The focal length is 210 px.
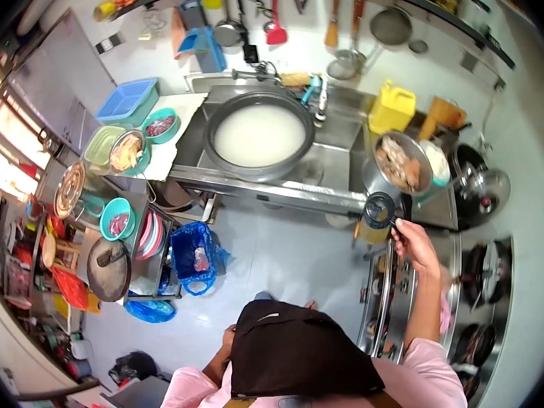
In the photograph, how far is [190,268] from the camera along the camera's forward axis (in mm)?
1341

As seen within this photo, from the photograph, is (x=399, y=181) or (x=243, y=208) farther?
(x=243, y=208)

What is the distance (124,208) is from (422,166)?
1.498 metres

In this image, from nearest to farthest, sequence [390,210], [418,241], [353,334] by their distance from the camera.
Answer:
1. [418,241]
2. [390,210]
3. [353,334]

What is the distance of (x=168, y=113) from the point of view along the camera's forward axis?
0.984 meters

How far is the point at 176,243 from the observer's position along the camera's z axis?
1195mm

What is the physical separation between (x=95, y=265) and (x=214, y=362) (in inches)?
35.70

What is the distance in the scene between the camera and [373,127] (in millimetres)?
950

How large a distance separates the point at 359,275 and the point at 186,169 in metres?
1.433

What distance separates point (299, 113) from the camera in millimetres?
825

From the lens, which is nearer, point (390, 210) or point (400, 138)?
point (390, 210)

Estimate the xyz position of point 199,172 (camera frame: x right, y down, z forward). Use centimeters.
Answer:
(-33.7, -15.0, 93.0)

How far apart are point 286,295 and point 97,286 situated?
4.193 feet

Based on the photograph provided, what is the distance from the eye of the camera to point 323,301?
4.643 feet

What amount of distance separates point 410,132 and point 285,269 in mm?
1379

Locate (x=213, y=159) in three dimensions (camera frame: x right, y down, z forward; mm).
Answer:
(-218, -168, 750)

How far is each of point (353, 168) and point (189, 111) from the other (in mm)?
1036

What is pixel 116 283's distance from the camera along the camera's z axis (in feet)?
2.527

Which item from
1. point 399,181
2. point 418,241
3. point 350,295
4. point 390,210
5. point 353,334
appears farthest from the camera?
point 350,295

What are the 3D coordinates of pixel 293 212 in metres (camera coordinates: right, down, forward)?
(0.166, 0.069, 1.613)

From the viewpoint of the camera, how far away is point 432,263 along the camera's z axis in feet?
1.051

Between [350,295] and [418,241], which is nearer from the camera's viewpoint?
[418,241]

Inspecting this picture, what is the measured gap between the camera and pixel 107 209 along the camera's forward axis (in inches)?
33.95
